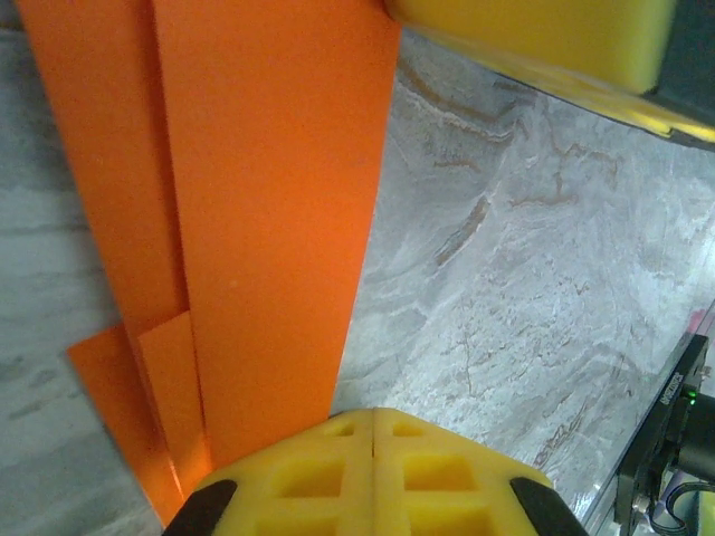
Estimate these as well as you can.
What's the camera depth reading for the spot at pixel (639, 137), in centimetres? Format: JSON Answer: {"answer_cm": 18.8}
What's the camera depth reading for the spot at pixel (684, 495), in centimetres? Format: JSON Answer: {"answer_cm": 32.1}
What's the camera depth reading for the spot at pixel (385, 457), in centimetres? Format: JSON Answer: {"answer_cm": 6.9}
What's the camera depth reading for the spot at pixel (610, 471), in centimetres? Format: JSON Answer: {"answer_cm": 26.8}
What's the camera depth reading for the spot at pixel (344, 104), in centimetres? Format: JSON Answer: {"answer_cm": 7.4}
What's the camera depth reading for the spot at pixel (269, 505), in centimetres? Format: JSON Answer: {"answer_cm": 5.8}
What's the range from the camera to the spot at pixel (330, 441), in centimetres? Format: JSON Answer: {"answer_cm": 7.5}
